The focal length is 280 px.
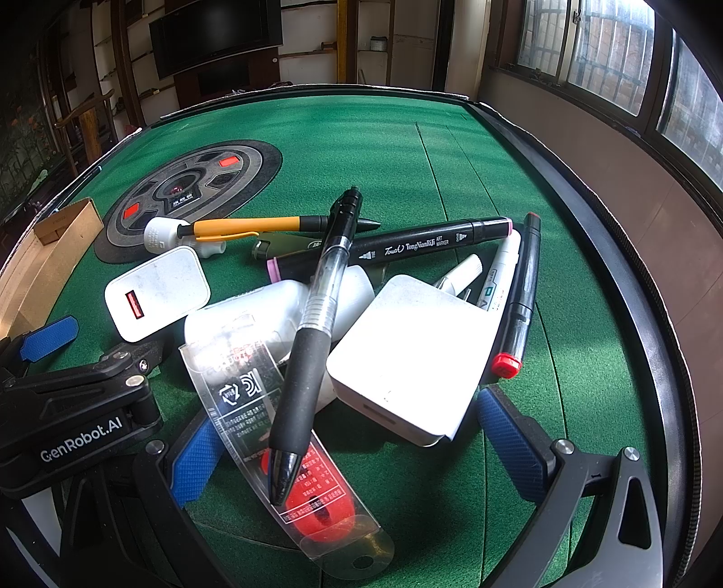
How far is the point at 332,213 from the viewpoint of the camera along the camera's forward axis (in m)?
0.13

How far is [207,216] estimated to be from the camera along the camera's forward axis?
7.16 inches

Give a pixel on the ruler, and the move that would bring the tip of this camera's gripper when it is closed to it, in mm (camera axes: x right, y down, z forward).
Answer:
[324, 488], offset (-12, 21, -56)

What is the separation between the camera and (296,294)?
0.10 metres

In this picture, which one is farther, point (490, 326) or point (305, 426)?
point (490, 326)

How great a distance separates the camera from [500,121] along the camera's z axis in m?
0.36

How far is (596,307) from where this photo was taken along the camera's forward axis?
136mm

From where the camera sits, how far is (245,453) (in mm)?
75

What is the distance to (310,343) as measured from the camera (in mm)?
84

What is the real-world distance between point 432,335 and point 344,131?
0.30 metres

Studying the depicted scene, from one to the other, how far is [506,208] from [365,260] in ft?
0.48

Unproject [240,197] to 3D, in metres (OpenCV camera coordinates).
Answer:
(-0.096, -0.085, 0.195)

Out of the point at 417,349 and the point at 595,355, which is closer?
the point at 417,349

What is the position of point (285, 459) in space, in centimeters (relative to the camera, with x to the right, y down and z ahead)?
(-2.1, 4.3, 6.7)

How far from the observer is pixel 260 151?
0.834ft

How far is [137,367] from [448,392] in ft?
0.41

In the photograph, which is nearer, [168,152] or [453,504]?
[453,504]

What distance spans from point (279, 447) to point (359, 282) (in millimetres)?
68
